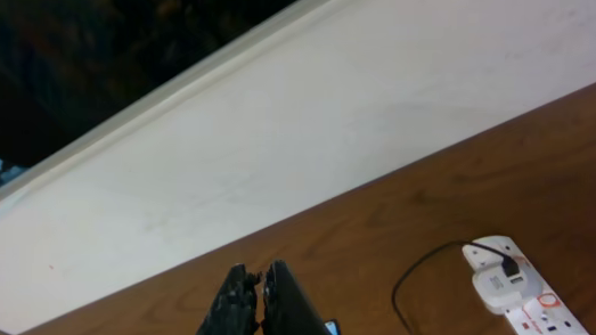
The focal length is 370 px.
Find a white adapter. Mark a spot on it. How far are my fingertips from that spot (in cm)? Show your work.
Where the fingertips would meet: at (245, 292), depth ≈ 9.5 cm
White adapter: at (506, 293), depth ≈ 45.1 cm
Ahead = object depth − fingertip depth = 45.1 − 9.5 = 35.6 cm
Right of the fingertips ≈ 32.1 cm
Down from the fingertips ≈ 13.3 cm
Straight-line distance = √(ahead² + right² + down²) = √(35.6² + 32.1² + 13.3²) = 49.7 cm
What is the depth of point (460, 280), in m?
0.539
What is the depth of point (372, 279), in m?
0.613
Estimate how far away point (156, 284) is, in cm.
89.0
